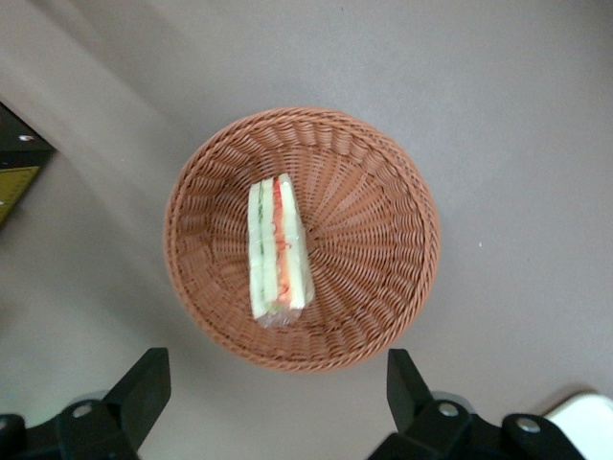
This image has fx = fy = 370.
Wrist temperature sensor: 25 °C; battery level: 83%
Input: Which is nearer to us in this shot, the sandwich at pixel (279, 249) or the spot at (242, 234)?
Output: the sandwich at pixel (279, 249)
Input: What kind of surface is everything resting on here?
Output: It's a plain, smooth, light grey surface.
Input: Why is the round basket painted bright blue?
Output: The round basket isn't blue; it's a reddish-brown colour.
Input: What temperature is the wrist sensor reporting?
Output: 25 °C
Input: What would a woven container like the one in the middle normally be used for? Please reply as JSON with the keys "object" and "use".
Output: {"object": "wicker basket", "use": "holding or serving food and other small items"}
